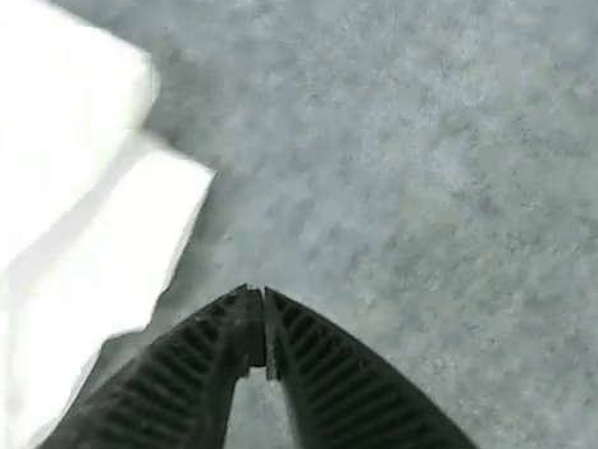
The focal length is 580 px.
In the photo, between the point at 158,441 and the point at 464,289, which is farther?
the point at 464,289

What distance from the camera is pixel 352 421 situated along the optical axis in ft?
0.301

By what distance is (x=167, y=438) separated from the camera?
3.45 inches

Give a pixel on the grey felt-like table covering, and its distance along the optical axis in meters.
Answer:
(483,155), 0.228 meters

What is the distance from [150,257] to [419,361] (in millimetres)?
115

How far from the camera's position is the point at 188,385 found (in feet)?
0.328

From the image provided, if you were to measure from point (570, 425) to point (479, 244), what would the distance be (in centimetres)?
10.2

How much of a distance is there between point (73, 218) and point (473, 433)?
185 millimetres

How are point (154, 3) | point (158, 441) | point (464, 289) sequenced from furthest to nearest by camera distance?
point (464, 289)
point (154, 3)
point (158, 441)

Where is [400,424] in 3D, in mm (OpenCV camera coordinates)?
(16, 31, 90)

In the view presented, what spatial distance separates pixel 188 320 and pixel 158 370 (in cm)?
1.7

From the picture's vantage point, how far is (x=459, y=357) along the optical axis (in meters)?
0.242

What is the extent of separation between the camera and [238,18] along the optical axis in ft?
0.667

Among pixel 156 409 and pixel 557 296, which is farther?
pixel 557 296

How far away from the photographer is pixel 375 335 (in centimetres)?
23.1

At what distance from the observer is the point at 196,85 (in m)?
0.203

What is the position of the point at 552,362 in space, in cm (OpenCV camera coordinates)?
(11.2, 6.1, 25.6)

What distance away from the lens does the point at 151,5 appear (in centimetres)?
19.7

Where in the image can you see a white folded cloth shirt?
(22, 219)
